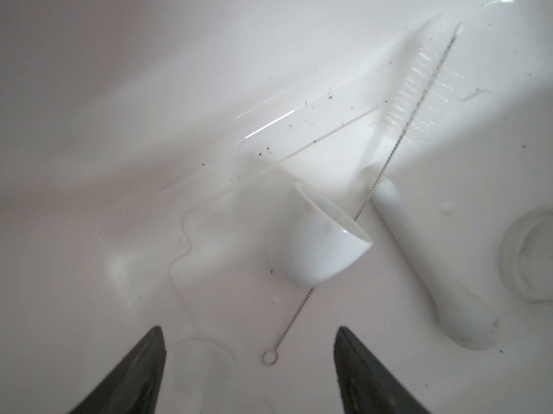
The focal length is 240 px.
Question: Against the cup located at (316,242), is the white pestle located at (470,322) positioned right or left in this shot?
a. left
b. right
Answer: b.

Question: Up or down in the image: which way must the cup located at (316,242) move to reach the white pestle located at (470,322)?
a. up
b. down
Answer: b.

